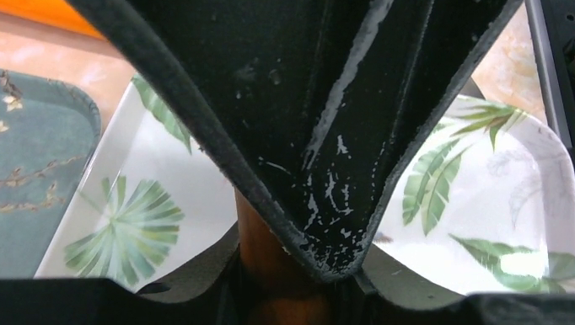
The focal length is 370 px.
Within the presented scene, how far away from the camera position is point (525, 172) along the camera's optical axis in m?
0.254

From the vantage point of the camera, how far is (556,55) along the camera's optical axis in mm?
298

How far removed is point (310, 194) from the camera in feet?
0.225

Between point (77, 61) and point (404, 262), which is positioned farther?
point (77, 61)

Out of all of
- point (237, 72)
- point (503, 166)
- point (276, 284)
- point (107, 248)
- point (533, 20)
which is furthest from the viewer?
point (533, 20)

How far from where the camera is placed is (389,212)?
0.236 metres

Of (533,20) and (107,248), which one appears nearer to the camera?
(107,248)

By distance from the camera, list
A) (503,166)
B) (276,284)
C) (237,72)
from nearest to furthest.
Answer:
(237,72)
(276,284)
(503,166)

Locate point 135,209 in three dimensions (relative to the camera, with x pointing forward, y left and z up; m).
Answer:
(0.233, 0.097, -0.030)

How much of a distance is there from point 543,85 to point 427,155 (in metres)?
0.128

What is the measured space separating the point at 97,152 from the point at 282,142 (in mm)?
219

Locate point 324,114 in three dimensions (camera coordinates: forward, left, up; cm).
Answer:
(6.0, -0.6, 0.8)

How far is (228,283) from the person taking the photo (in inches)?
3.22

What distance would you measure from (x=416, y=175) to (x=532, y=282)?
0.096 metres

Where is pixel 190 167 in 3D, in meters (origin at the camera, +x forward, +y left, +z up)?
(0.248, 0.066, -0.003)

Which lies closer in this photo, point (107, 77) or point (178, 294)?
point (178, 294)

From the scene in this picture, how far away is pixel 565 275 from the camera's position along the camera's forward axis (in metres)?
0.219

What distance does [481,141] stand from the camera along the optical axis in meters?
0.262

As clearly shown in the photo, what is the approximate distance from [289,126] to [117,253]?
20.1 cm

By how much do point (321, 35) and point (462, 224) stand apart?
0.716 ft

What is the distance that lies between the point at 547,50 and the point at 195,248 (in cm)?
32.5

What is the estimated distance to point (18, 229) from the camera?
225mm

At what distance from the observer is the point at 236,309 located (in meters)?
0.094
